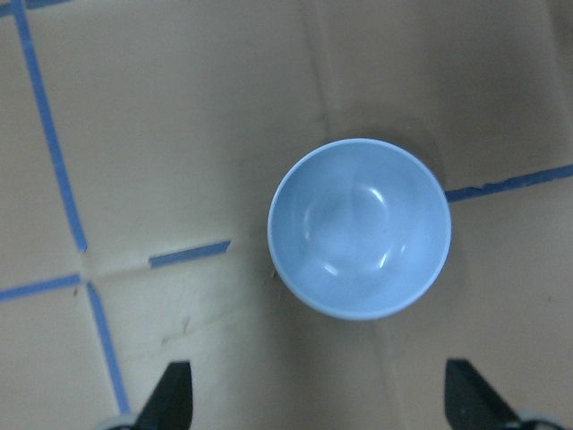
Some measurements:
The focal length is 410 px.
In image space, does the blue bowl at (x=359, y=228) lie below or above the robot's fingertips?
above
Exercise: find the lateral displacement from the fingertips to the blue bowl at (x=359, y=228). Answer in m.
right 0.047 m
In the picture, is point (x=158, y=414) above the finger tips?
no
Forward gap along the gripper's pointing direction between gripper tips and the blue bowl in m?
0.194 m
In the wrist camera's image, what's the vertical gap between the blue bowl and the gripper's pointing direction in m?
up 0.027 m
